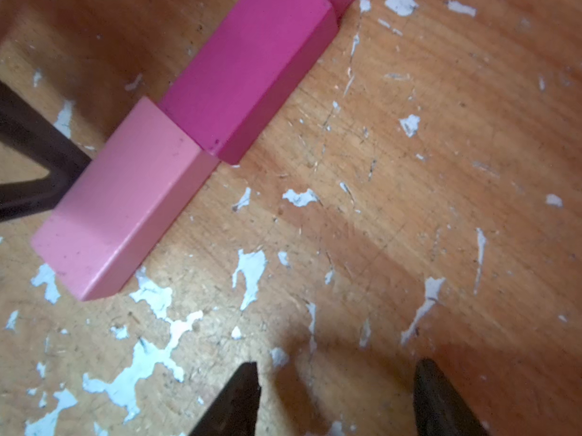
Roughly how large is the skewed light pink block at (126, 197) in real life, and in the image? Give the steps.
Physical span ≈ 6.2 cm
Edges: (61, 281), (180, 130)
Apparent span = √((180 - 61)² + (281 - 130)²) = 192 px
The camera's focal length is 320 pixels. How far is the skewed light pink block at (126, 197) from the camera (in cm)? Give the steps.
Distance from the camera = focal length × physical span / apparent span = 320 × 6.2 / 192 = 10.3 cm
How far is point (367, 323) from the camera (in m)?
0.106
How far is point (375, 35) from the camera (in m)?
0.119
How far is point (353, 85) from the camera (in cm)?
11.8
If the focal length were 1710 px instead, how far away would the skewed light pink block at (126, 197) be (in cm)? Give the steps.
Distance from the camera = focal length × physical span / apparent span = 1710 × 6.2 / 192 = 55.2 cm
